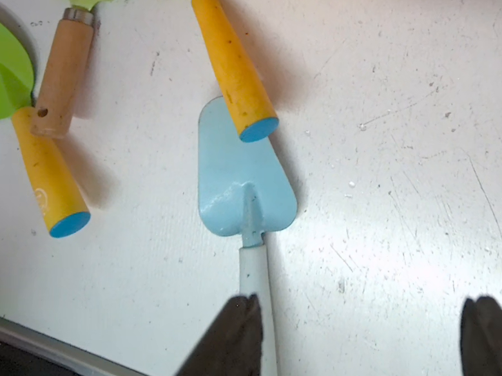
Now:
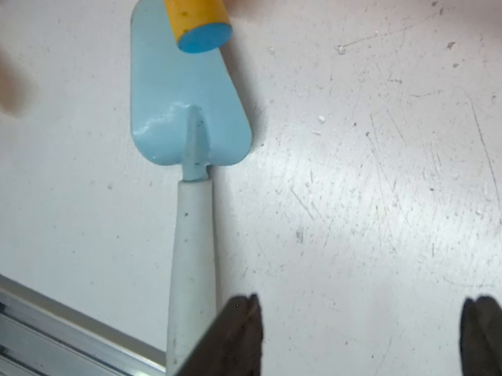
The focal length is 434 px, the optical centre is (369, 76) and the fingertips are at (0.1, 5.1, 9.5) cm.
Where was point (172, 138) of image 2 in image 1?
[231, 212]
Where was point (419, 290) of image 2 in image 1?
[446, 323]
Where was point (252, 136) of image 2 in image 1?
[297, 204]
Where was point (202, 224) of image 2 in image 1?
[261, 283]
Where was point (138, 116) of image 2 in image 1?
[204, 196]
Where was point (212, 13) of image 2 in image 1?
[264, 110]
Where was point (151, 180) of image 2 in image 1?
[215, 251]
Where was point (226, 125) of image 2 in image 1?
[275, 197]
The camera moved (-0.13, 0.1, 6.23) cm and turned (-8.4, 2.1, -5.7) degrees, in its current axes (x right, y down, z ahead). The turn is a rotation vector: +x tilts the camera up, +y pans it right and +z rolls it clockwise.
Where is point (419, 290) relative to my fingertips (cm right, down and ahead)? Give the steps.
In image 1: (446, 323)
Lens distortion: small, but non-square pixels can throw off triangulation
Depth by eye ≈ 23.4 cm
Right of the camera ≈ 2.7 cm
Down from the camera ≈ 10.7 cm
From the fingertips = (right, down, depth) - fingertips = (2.7, 10.7, 23.4) - (0.1, 5.1, 9.5) = (2.6, 5.6, 13.9) cm
Would closing now pinch that exact spot? no
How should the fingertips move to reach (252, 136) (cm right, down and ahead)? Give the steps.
In image 1: (297, 204)
Lens distortion: small
With the camera's turn undone = (297, 204) rotated by (8.4, -2.1, 5.7) degrees = (274, 130)
Shift in x = 274 - 252 = 22 px
Pixels from centre = 274 - 369 = -95 px
Depth = (focal length × move right - pixels from centre × move ahead) / shift = (434 × (-0.13) - (-95) × 6.23) / 22 = (-56.42 - (-591.85)) / 22 = 535.43 / 22 = 24.3 cm
Right of the camera ≈ -6.6 cm
Down from the camera ≈ 3.1 cm
From the fingertips = (right, down, depth) - fingertips = (-6.6, 3.1, 24.3) - (0.1, 5.1, 9.5) = (-6.7, -2.0, 14.8) cm
Would closing now pinch that exact spot? no
